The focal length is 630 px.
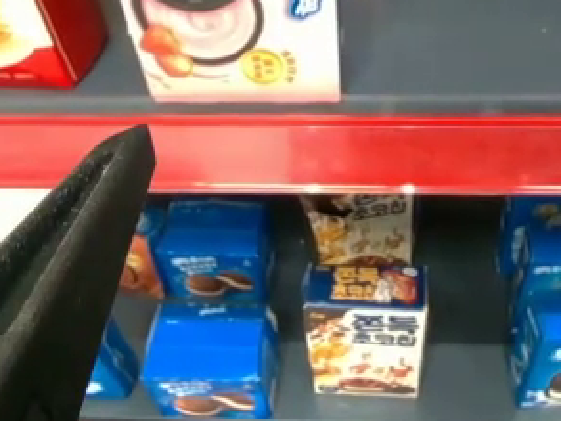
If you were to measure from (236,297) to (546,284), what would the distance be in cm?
31.4

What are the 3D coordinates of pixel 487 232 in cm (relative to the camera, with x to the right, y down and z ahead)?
(24.6, 2.6, 71.3)

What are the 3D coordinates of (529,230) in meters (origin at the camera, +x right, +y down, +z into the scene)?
(0.237, 0.019, 0.567)

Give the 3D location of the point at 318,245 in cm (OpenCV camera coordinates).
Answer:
(4.4, 3.8, 66.9)

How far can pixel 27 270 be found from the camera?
93 mm

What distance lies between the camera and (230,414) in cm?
60.4

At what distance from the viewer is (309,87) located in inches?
8.62

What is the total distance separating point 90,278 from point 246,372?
47.5cm

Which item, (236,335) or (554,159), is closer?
(554,159)

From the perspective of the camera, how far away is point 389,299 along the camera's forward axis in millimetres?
514

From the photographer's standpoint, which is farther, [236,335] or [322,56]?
[236,335]

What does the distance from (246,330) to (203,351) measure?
41mm

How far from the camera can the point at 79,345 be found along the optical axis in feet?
0.31

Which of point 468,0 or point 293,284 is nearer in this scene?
point 468,0

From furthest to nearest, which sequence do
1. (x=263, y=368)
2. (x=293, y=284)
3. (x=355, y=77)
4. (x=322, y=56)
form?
(x=293, y=284), (x=263, y=368), (x=355, y=77), (x=322, y=56)

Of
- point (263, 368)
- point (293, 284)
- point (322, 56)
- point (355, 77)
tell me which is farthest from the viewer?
point (293, 284)

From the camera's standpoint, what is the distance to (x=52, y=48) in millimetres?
222

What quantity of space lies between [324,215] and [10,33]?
0.46m

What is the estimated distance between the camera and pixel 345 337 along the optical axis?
54.6cm

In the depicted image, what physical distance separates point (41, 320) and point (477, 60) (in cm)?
22.3

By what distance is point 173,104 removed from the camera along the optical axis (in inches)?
8.89

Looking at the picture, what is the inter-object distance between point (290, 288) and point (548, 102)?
485 millimetres

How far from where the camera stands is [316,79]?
0.711 feet
